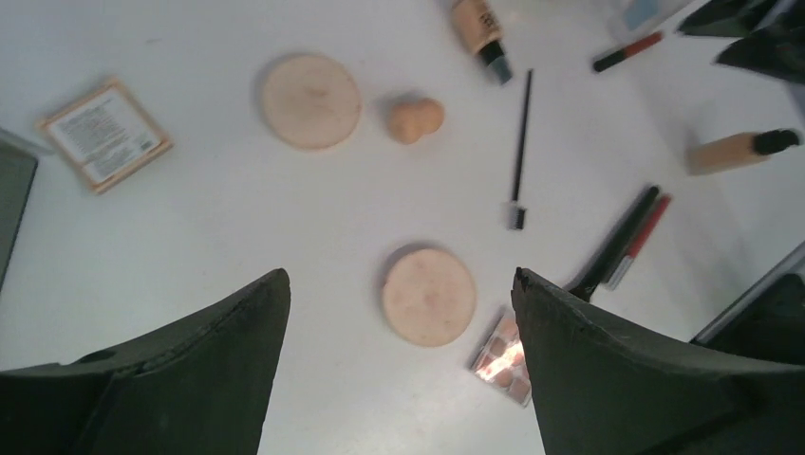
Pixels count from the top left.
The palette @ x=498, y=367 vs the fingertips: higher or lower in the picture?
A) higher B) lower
B
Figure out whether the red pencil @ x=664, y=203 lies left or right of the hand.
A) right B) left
A
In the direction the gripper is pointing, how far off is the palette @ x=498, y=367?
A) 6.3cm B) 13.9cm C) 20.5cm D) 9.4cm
A
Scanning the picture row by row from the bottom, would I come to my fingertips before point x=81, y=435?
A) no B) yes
A
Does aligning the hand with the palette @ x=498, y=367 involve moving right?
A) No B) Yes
B
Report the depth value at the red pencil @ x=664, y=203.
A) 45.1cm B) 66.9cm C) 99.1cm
A
